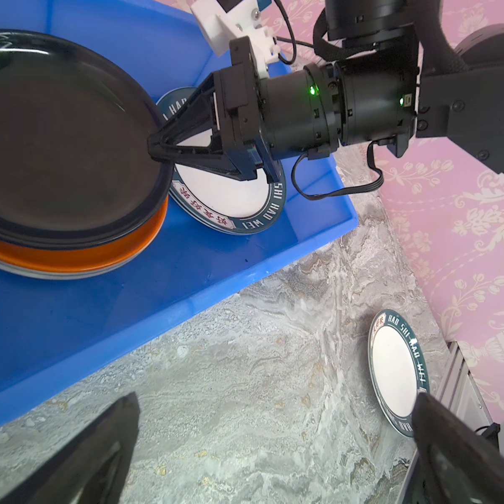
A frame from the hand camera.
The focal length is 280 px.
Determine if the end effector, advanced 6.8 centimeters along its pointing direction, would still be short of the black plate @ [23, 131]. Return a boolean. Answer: True
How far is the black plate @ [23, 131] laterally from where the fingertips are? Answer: 17.1 centimeters left.
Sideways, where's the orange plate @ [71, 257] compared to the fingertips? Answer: 13.8 centimeters left.
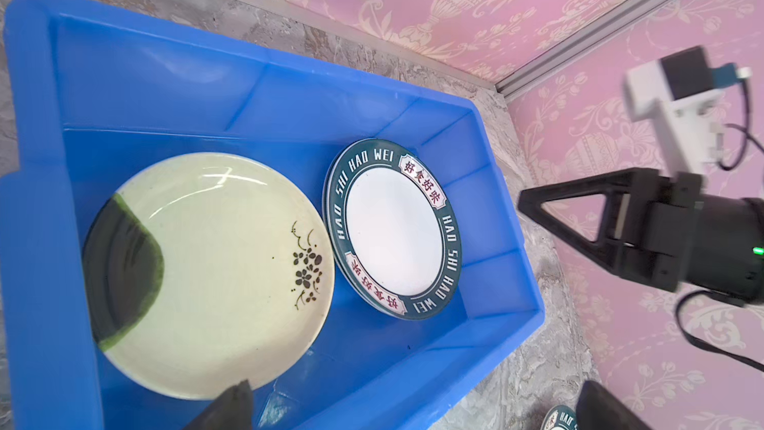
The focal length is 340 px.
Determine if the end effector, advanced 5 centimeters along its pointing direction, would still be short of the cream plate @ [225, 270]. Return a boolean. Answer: True
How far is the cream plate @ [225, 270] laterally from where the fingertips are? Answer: 12.8 centimeters left.
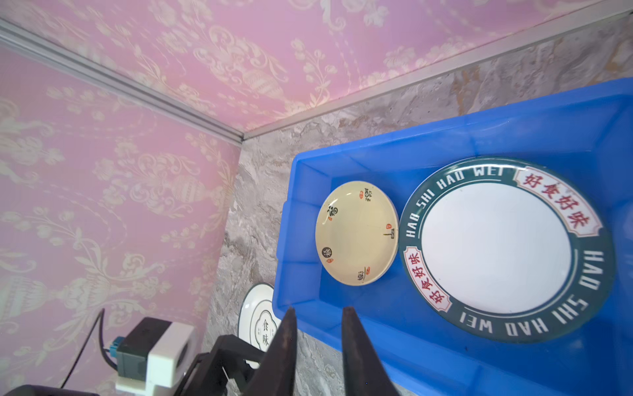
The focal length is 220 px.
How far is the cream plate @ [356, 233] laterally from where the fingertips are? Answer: 6.6 centimeters right.
